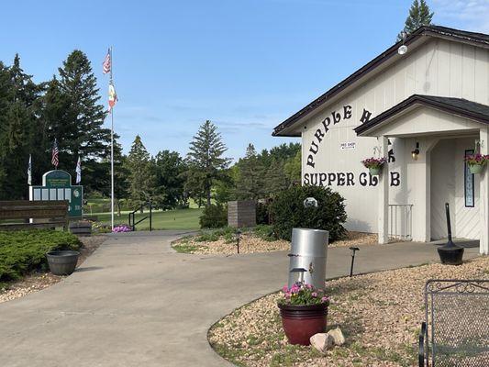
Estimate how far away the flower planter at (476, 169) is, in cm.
1121.1
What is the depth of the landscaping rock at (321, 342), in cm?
534.8
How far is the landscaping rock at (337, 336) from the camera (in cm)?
546.5
